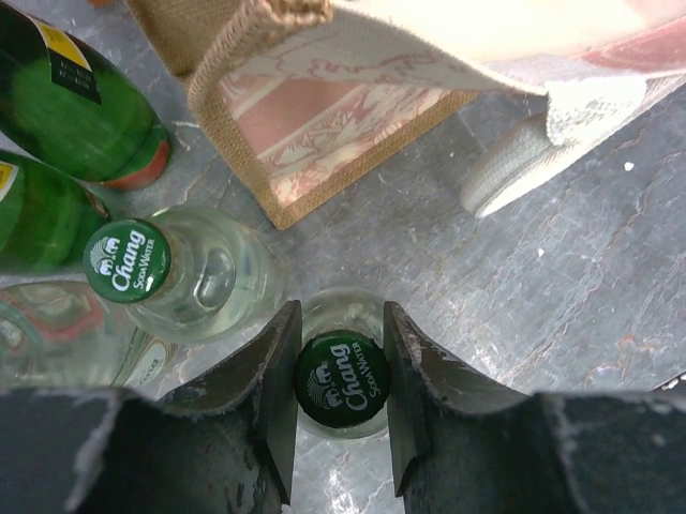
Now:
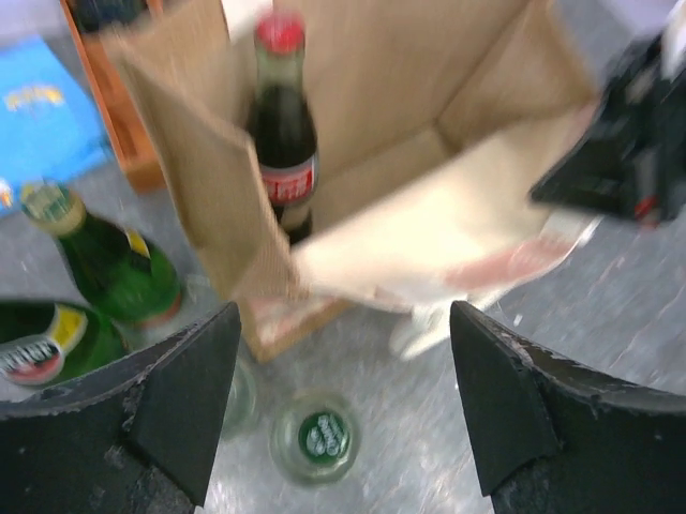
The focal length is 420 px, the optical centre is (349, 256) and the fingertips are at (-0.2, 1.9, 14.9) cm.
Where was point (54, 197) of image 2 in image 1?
out of view
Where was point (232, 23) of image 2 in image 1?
out of view
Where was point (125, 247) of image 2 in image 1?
[37, 47]
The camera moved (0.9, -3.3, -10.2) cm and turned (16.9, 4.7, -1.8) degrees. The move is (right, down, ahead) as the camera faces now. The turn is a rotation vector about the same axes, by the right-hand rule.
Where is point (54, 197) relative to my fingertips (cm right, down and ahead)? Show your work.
Same point in image 1: out of view, so can't triangulate
Depth by eye: about 23.0 cm
Right of the camera: about -16.4 cm
Down from the camera: about -3.3 cm
From the fingertips = (right, down, depth) - fingertips = (-16.4, -3.3, 23.0) - (-0.2, 1.9, 14.9) = (-16.2, -5.2, 8.1) cm
Between the fingers? no
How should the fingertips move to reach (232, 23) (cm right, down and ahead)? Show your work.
Same point in image 1: out of view, so can't triangulate
Depth by eye: about 23.1 cm
Right of the camera: about -6.6 cm
Down from the camera: about -13.0 cm
From the fingertips = (right, down, depth) - fingertips = (-6.6, -13.0, 23.1) - (-0.2, 1.9, 14.9) = (-6.4, -14.9, 8.2) cm
Between the fingers? no
